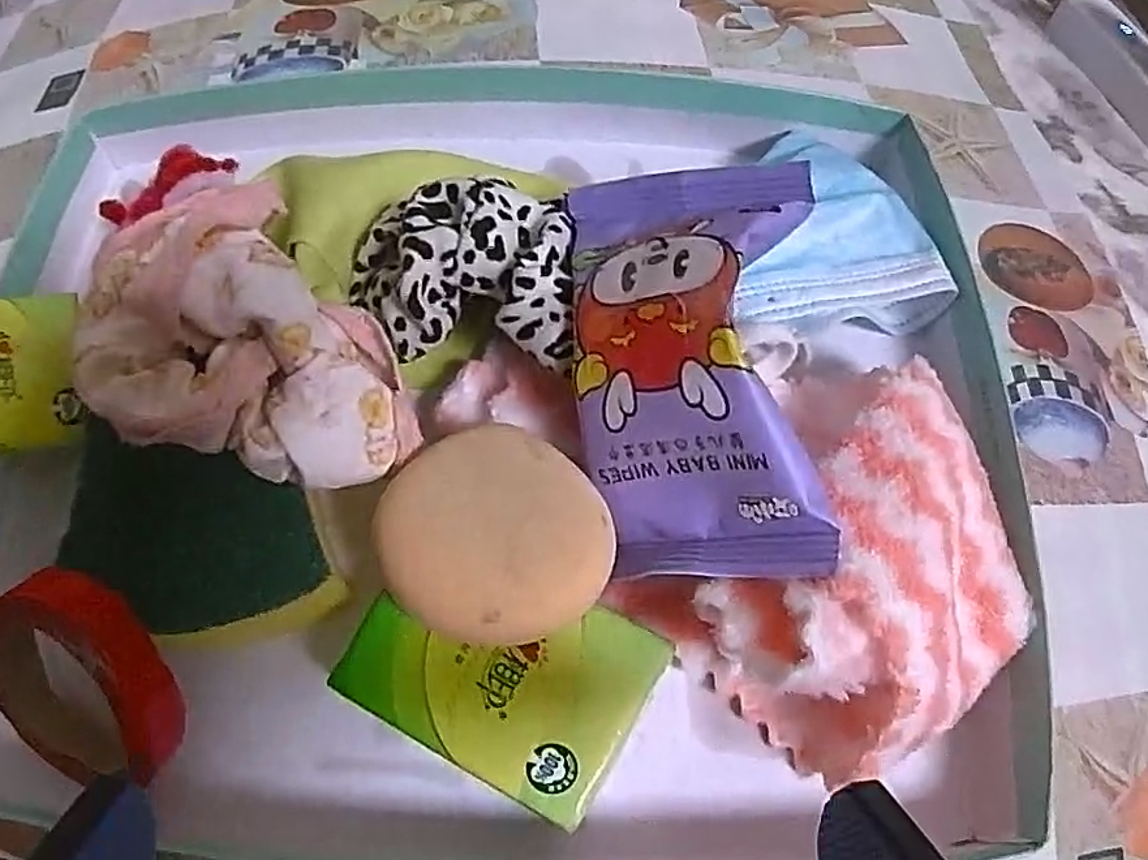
Query: Suppose a fan blew on the pink printed cloth @ [207, 344] from the side that faces the centre of the picture. Which way would it get pushed, left or right?
Result: Left.
Query: To get the pale blue face mask sliding toward the round beige makeup sponge, which side of it do I hit, left or right, camera view?
Result: Right.
Query: Were the pale blue face mask and the round beige makeup sponge swapped, would the camera then see the pale blue face mask to the right or left of the round beige makeup sponge?
Result: Left.
Query: Calling sorted(objects, key=lambda o: o.y) on pixel coordinates with y pointing down, which is first, the round beige makeup sponge or the pale blue face mask?
Result: The pale blue face mask.
